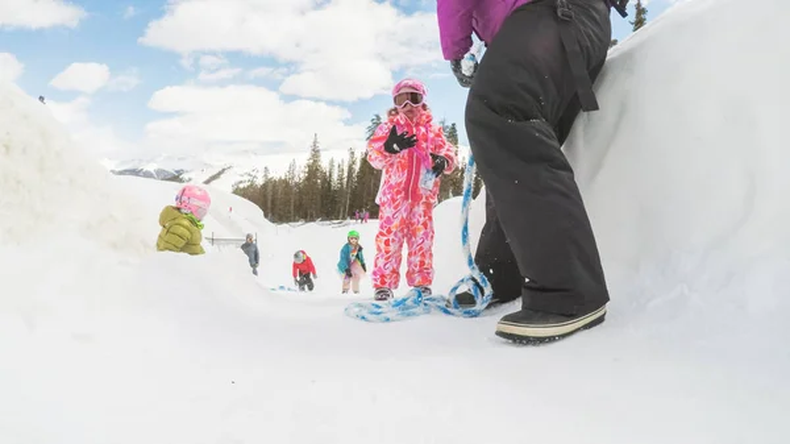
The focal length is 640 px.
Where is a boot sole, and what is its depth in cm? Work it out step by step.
Position in the image: (548, 330)
Edges: (497, 335), (605, 319)
Apparent span = sqrt((605 - 497)**2 + (335 - 319)**2) = 109 px
Real span ~ 29.4 cm
Depth = focal length * real span / apparent span = 640 * 29.4 / 109 = 172.6 cm
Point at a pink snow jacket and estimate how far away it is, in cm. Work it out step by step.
Position in the image: (408, 160)
Edges: (391, 202), (428, 112)
Apparent span = sqrt((428 - 391)**2 + (202 - 112)**2) = 97 px
Real span ~ 51.7 cm
Depth = focal length * real span / apparent span = 640 * 51.7 / 97 = 341.1 cm
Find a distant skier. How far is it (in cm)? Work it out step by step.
Position in the image: (407, 187)
Edges: (389, 298), (415, 79)
Apparent span = sqrt((415 - 389)**2 + (298 - 79)**2) = 221 px
Real span ~ 117.3 cm
Depth = focal length * real span / apparent span = 640 * 117.3 / 221 = 339.7 cm
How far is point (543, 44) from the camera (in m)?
1.875
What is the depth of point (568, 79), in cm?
194.2
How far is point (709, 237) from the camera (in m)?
1.725
